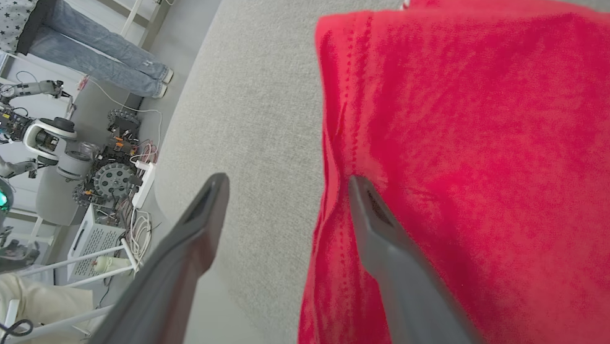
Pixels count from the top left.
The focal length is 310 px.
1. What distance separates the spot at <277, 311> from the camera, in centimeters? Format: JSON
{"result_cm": 20.0}
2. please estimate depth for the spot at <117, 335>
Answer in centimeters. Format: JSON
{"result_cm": 5.3}
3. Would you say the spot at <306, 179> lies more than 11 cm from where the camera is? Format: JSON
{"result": true}
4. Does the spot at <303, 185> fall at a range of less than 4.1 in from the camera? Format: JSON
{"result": false}
